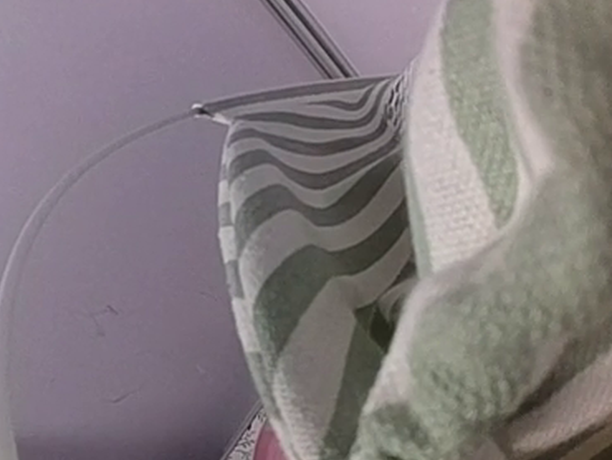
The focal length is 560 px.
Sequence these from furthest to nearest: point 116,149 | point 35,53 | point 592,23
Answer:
1. point 116,149
2. point 35,53
3. point 592,23

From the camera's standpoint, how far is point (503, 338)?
0.217ft

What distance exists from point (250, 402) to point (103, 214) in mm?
323

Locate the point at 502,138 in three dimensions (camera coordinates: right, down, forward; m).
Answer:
(0.026, -0.012, 0.070)

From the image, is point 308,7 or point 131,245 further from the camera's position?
point 308,7

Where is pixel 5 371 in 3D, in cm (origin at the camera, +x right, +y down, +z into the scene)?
(-32.6, 15.1, 53.9)

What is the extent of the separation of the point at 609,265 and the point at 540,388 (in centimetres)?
1.9

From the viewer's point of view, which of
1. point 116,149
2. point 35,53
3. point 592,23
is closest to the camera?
point 592,23

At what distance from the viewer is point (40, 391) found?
576mm

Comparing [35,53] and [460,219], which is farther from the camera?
[35,53]

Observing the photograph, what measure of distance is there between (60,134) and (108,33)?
130mm

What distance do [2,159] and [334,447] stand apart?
0.573 m

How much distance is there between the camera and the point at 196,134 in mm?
676

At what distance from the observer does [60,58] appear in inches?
22.41

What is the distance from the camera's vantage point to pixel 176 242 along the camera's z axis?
0.670 meters

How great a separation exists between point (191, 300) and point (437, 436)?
0.640 m

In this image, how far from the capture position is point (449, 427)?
68 mm

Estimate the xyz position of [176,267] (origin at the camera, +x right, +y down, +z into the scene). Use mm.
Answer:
(-157, 45, 672)

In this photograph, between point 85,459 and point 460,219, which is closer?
point 460,219

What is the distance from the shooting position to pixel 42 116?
1.847 ft

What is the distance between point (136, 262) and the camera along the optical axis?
0.642 m

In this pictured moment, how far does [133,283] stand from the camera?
2.100 feet

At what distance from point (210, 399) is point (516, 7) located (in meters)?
0.706
